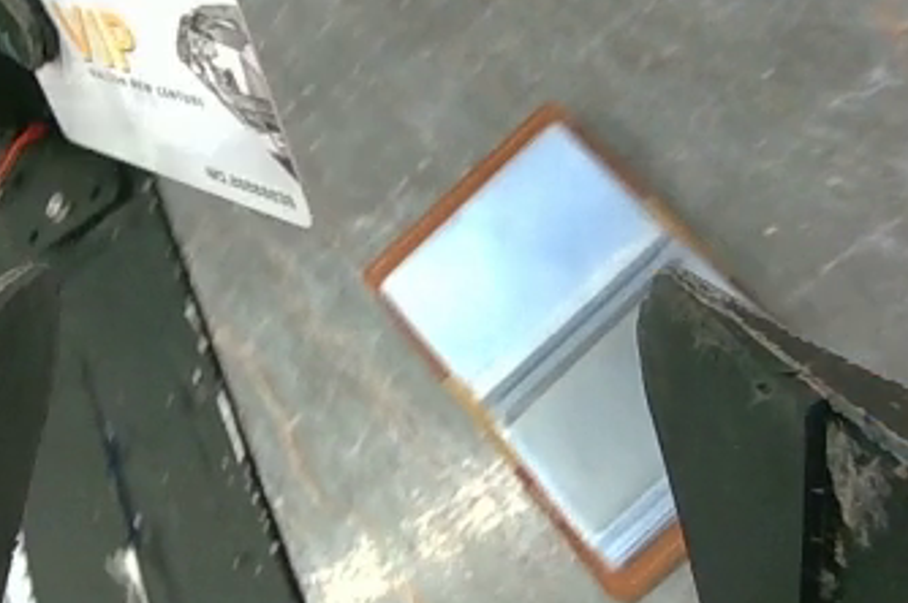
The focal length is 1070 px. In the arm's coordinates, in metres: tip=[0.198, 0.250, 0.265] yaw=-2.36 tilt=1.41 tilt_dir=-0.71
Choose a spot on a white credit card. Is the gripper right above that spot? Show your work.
White credit card: at (156, 85)
Spot straight below the gripper: (680, 547)
Gap right in the picture ≈ -0.039 m
Gap up in the picture ≈ 0.049 m
Picture right, in the arm's axes = (cos(yaw), sin(yaw)) = (cos(-2.36), sin(-2.36)) = (-0.710, -0.704)
Picture up, in the arm's axes = (-sin(yaw), cos(yaw)) = (0.704, -0.710)
Move = gap right × picture right + gap up × picture up = -0.039 × (-0.710, -0.704) + 0.049 × (0.704, -0.710) = (0.062, -0.007) m
Goal = tip + move = (0.198, 0.250) + (0.062, -0.007) = (0.260, 0.243) m
Distance to move = √(0.062² + (-0.007)²) = 0.062 m
Lined up (within 0.02 m)? 0.062 ≥ 0.02, so no
